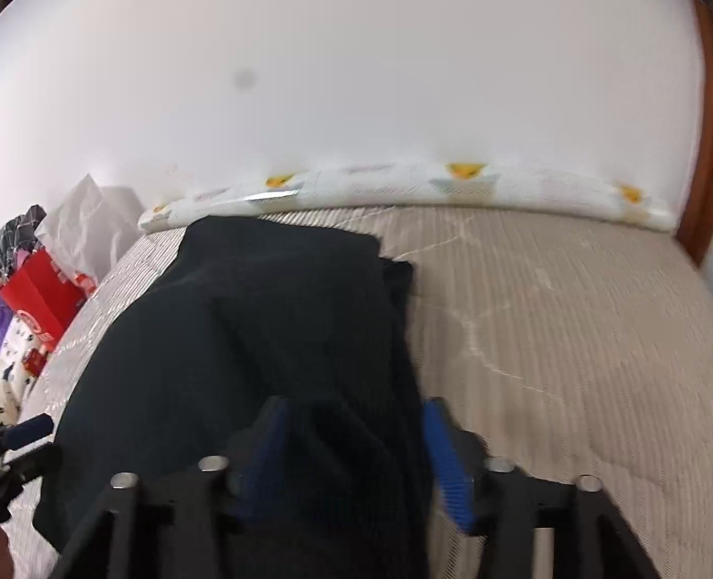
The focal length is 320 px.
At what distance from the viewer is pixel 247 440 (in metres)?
0.078

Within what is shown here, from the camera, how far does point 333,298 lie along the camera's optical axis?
0.575 ft

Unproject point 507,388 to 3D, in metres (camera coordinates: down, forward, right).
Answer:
(0.063, 0.184, 0.100)

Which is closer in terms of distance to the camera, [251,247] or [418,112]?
[251,247]

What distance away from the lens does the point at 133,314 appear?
0.634ft

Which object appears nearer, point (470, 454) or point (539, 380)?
point (470, 454)

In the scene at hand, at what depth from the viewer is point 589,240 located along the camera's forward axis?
11.39 inches

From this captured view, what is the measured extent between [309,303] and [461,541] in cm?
15.6

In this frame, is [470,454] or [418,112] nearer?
[470,454]

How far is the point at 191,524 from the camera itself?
1.77 inches

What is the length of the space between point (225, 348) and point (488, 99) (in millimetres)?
380

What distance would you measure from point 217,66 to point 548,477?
21.87 inches

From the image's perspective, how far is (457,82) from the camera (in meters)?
0.307

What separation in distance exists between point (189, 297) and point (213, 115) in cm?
34.2

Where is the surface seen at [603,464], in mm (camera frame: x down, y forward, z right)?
(102, 126, 152)

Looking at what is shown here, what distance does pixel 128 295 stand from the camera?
34.6 cm

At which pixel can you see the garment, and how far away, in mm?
[257, 333], 159 mm

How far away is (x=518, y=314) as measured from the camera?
23.0 centimetres
